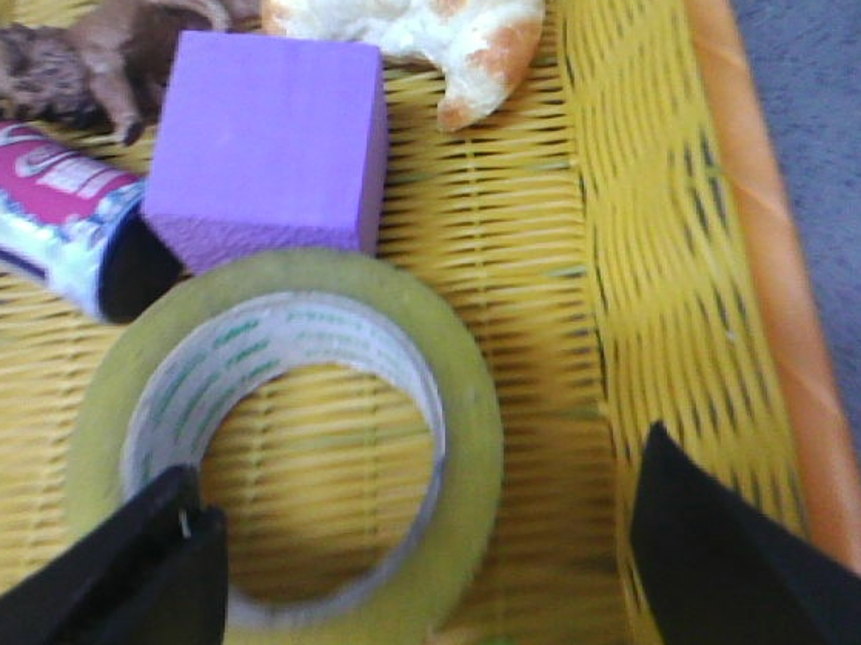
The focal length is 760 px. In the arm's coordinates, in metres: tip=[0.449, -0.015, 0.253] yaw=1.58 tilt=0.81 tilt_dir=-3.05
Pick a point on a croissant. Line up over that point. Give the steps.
Croissant: pixel (459, 13)
Where the gripper would land: (453, 573)
Error right in the image ≈ 0.010 m
Error up in the image ≈ 0.180 m
Image right, in the arm's axes = (cos(yaw), sin(yaw)) = (cos(1.58), sin(1.58)) = (-0.009, 1.000)
Image up, in the arm's axes = (-sin(yaw), cos(yaw)) = (-1.000, -0.009)
Move = error right · image right + error up · image up = 0.010 · (-0.009, 1.000) + 0.180 · (-1.000, -0.009) = (-0.180, 0.008) m
Goal = tip + move = (0.449, -0.015) + (-0.180, 0.008) = (0.269, -0.007) m
Distance to move = √((-0.180)² + 0.008²) = 0.180 m
Lined up before moving (within 0.02 m)? 0.180 ≥ 0.02, so no
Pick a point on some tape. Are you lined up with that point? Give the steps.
Tape: pixel (274, 313)
Where the gripper would land: (453, 573)
Error right in the image ≈ -0.048 m
Error up in the image ≈ 0.072 m
Image right, in the arm's axes = (cos(yaw), sin(yaw)) = (cos(1.58), sin(1.58)) = (-0.009, 1.000)
Image up, in the arm's axes = (-sin(yaw), cos(yaw)) = (-1.000, -0.009)
Move = error right · image right + error up · image up = -0.048 · (-0.009, 1.000) + 0.072 · (-1.000, -0.009) = (-0.072, -0.049) m
Goal = tip + move = (0.449, -0.015) + (-0.072, -0.049) = (0.377, -0.064) m
Distance to move = √((-0.072)² + (-0.049)²) = 0.087 m
Lined up (within 0.02 m)? 0.087 ≥ 0.02, so no
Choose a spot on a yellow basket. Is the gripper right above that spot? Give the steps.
Yellow basket: pixel (603, 228)
Where the gripper would land: (453, 573)
Error right in the image ≈ 0.053 m
Error up in the image ≈ 0.112 m
Image right, in the arm's axes = (cos(yaw), sin(yaw)) = (cos(1.58), sin(1.58)) = (-0.009, 1.000)
Image up, in the arm's axes = (-sin(yaw), cos(yaw)) = (-1.000, -0.009)
Move = error right · image right + error up · image up = 0.053 · (-0.009, 1.000) + 0.112 · (-1.000, -0.009) = (-0.112, 0.052) m
Goal = tip + move = (0.449, -0.015) + (-0.112, 0.052) = (0.337, 0.037) m
Distance to move = √((-0.112)² + 0.052²) = 0.123 m
Lined up (within 0.02 m)? 0.123 ≥ 0.02, so no
